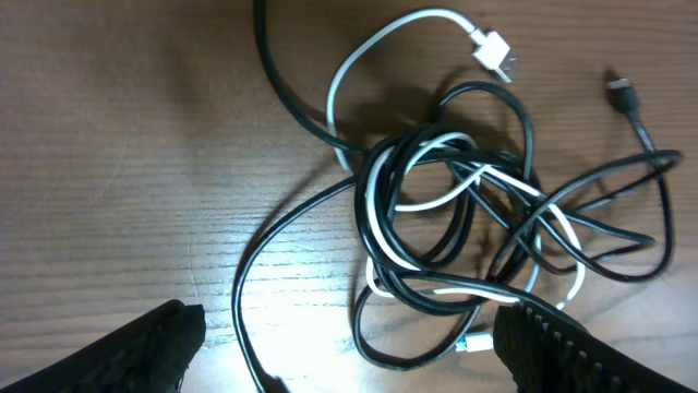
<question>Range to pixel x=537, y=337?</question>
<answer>8 cm</answer>
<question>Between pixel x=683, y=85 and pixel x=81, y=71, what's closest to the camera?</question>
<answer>Pixel x=81, y=71</answer>
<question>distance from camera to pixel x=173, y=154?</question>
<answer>16 cm</answer>
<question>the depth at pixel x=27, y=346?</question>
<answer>17 cm</answer>
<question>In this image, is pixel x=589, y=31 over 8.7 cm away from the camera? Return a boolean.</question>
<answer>True</answer>
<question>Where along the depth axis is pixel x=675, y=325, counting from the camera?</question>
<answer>28 cm</answer>
